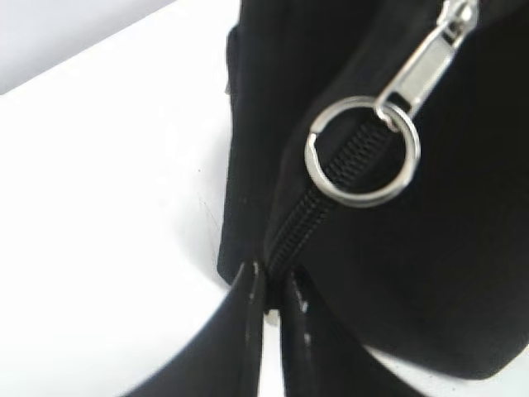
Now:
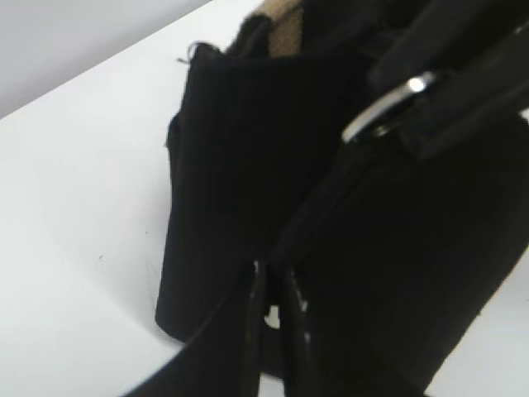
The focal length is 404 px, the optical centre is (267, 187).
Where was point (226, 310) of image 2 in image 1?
on the gripper
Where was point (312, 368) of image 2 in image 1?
on the gripper
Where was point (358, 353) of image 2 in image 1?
on the gripper
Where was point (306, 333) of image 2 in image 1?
on the gripper
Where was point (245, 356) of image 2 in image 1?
on the gripper
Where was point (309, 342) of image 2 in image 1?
on the gripper
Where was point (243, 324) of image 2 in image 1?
on the gripper
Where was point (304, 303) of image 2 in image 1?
on the gripper
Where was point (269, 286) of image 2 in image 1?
on the gripper
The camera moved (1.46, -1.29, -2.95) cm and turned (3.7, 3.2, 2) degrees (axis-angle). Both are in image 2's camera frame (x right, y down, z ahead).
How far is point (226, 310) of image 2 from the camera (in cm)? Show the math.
In image 1: it moves with the camera, so can't triangulate
Estimated depth: about 8.9 cm
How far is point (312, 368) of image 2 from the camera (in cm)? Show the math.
In image 1: it moves with the camera, so can't triangulate
Estimated depth: about 6.8 cm
